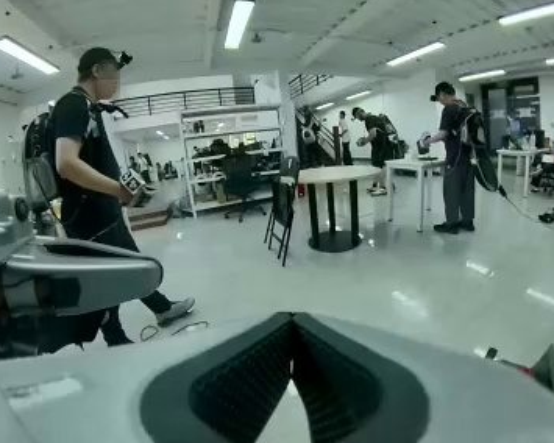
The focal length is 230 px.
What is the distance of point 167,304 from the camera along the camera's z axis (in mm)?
1485

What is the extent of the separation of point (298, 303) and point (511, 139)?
448.4 centimetres

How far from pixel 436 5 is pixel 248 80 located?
4020 millimetres

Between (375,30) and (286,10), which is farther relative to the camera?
(375,30)

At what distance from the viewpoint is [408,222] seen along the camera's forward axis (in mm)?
2631

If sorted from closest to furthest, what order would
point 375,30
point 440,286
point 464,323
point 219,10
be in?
point 464,323
point 440,286
point 219,10
point 375,30

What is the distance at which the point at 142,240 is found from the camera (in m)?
3.138

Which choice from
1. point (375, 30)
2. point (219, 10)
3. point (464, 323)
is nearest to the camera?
point (464, 323)

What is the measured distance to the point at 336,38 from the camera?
2966mm

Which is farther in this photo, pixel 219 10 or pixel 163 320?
pixel 219 10

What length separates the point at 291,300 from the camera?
163.1 centimetres

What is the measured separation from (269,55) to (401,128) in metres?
3.176

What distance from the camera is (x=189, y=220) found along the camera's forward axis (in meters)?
3.856

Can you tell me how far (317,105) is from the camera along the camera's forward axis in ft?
16.029

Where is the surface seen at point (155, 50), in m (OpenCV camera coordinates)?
(-1.972, -2.625, 2.954)

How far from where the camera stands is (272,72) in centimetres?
407.3

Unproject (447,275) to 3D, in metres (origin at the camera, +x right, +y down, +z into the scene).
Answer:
(1.273, 0.435, 1.530)

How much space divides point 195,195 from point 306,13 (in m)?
3.594

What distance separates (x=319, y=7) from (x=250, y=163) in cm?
251.6

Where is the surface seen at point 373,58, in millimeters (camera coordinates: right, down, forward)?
(2010, -3404, 4018)

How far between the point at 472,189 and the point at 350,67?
388.7cm

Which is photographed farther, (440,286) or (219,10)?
(219,10)

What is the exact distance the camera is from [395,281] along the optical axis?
161.9 centimetres
